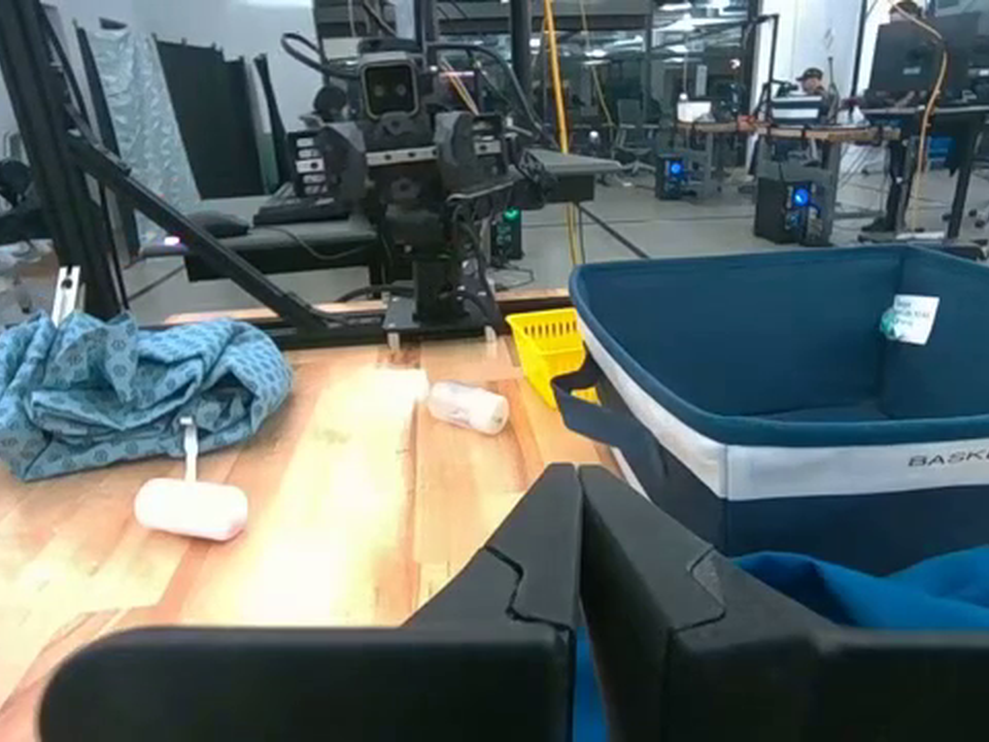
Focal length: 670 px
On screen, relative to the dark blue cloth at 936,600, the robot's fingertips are higher.
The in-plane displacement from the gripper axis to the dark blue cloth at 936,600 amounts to 9.2 cm right and 5.5 cm down.
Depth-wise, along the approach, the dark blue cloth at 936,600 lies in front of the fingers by 3.8 cm.
